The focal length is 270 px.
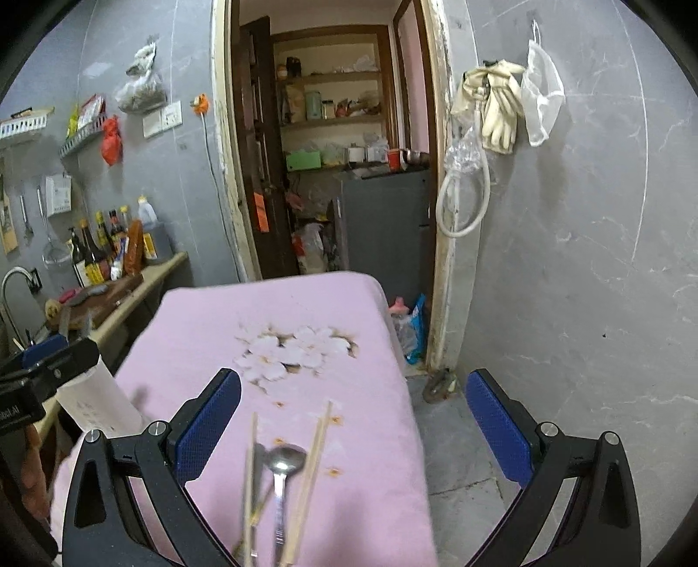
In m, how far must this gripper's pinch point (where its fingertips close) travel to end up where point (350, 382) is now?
0.208

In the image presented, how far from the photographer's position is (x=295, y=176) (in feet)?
6.236

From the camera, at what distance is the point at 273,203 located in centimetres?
152.2

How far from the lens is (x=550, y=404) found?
0.493 meters

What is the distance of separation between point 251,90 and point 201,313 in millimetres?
1441

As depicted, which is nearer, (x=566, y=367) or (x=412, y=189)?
(x=566, y=367)

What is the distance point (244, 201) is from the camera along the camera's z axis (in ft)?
2.737

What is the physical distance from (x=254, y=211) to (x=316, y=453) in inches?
34.89

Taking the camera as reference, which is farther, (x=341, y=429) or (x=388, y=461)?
(x=341, y=429)

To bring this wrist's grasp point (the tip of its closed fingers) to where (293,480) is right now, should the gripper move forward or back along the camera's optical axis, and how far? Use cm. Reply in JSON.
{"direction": "forward", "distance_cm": 8.1}

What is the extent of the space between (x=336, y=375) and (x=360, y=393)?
0.044 metres

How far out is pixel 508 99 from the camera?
42.6 cm

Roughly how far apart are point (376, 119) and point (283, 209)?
41.79 inches

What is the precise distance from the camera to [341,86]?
164.0 cm

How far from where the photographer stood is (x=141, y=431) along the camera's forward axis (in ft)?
0.743

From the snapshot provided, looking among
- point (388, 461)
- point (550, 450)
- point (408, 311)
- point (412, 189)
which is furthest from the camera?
point (408, 311)

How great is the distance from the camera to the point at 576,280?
16.33 inches

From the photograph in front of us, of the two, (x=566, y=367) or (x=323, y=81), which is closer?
(x=566, y=367)

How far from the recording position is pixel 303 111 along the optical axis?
1.672m

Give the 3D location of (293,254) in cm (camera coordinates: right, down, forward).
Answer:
(-38.6, -27.3, 178.0)

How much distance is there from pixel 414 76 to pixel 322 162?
3.089 feet

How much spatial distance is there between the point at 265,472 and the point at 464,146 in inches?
31.44

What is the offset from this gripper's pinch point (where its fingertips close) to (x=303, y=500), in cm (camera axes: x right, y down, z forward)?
(-4.5, 15.4, 6.2)

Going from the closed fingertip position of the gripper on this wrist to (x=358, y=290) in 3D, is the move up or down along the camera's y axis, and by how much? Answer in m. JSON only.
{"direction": "up", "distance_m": 0.043}

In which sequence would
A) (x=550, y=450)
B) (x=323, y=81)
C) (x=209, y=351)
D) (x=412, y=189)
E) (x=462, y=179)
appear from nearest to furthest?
(x=550, y=450)
(x=209, y=351)
(x=462, y=179)
(x=412, y=189)
(x=323, y=81)

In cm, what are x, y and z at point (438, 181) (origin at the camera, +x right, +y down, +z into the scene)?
(30.1, -38.9, 83.4)

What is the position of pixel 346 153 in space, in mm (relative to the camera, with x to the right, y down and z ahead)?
(-32, -1065, 1830)
